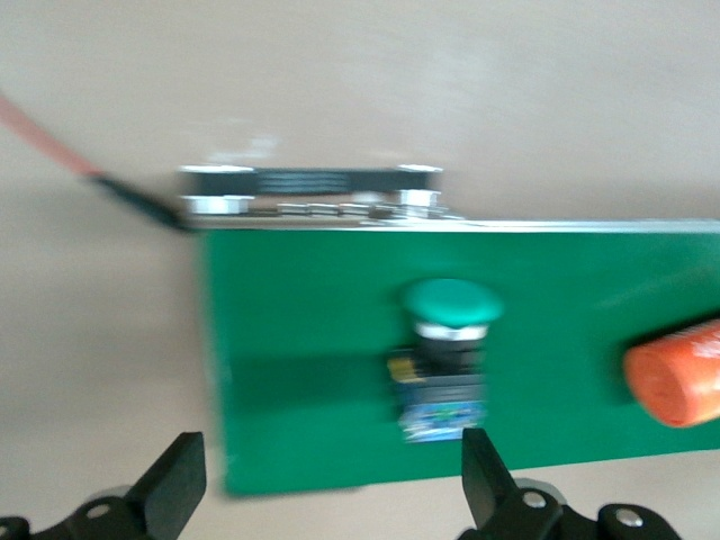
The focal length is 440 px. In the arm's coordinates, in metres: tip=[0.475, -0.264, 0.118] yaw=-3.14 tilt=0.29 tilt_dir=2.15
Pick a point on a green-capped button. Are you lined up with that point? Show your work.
Green-capped button: at (448, 303)
Where the gripper would land: (323, 359)
Gap right in the picture: about 0.062 m
Gap up in the picture: about 0.030 m
Picture right, in the arm's axes = (cos(yaw), sin(yaw)) = (cos(-3.14), sin(-3.14)) = (-1.000, -0.002)
Picture up, in the arm's axes = (-sin(yaw), cos(yaw)) = (0.002, -1.000)
Move = gap right * picture right + gap up * picture up = 0.062 * (-1.000, -0.002) + 0.030 * (0.002, -1.000) = (-0.062, -0.030) m
Goal = tip + move = (0.475, -0.264) + (-0.062, -0.030) = (0.413, -0.294) m
Length of the move = sqrt((-0.062)^2 + (-0.030)^2) = 0.069 m
Lined up (within 0.02 m)? 0.069 >= 0.02, so no
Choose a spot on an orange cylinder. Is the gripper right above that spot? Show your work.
Orange cylinder: at (673, 370)
Where the gripper would land: (323, 359)
Gap right in the picture: about 0.177 m
Gap up in the picture: about -0.008 m
Picture right, in the arm's axes = (cos(yaw), sin(yaw)) = (cos(-3.14), sin(-3.14)) = (-1.000, -0.002)
Picture up, in the arm's axes = (-sin(yaw), cos(yaw)) = (0.002, -1.000)
Move = gap right * picture right + gap up * picture up = 0.177 * (-1.000, -0.002) + (-0.008) * (0.002, -1.000) = (-0.177, 0.008) m
Goal = tip + move = (0.475, -0.264) + (-0.177, 0.008) = (0.298, -0.256) m
Length of the move = sqrt((-0.177)^2 + 0.008^2) = 0.177 m
Lined up (within 0.02 m)? 0.177 >= 0.02, so no
